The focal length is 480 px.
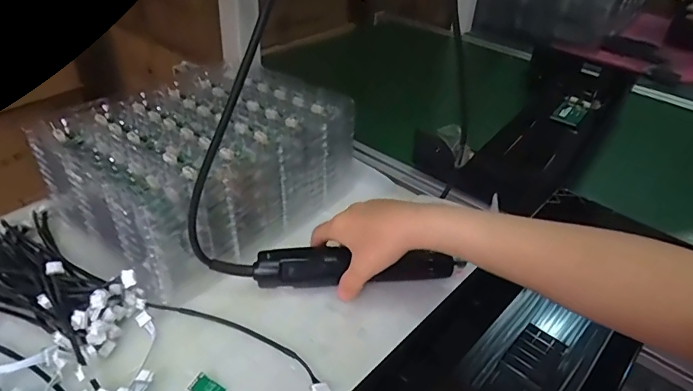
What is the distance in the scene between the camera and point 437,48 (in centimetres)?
140.3

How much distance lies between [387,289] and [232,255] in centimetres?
16.1

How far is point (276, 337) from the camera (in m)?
0.425

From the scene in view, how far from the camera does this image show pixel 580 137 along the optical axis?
83.3 centimetres

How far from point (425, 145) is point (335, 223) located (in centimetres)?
24.4

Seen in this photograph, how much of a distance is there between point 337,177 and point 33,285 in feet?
1.129

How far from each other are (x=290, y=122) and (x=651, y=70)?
3.226 feet

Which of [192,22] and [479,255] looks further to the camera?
[192,22]

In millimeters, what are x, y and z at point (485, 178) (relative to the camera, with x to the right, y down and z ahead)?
(173, -21, 594)

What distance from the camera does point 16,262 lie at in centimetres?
45.5

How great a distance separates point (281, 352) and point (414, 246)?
5.73 inches

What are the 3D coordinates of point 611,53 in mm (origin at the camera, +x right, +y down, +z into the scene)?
(633, -338, 1141)

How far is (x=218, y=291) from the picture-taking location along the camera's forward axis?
46.5cm

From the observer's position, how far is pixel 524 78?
37.95 inches

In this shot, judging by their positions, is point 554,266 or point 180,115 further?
point 180,115

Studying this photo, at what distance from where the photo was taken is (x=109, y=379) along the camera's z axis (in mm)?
384

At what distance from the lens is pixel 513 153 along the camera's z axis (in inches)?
38.08

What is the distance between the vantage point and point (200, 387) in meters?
0.375

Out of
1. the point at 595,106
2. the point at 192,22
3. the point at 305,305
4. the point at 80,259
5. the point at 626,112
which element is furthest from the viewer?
the point at 192,22

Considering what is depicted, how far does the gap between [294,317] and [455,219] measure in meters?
0.177

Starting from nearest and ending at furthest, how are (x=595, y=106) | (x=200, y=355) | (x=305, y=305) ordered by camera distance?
(x=200, y=355), (x=305, y=305), (x=595, y=106)

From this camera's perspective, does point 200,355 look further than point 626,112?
No

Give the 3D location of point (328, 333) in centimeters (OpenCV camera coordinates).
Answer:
(-1.7, 12.5, 43.5)
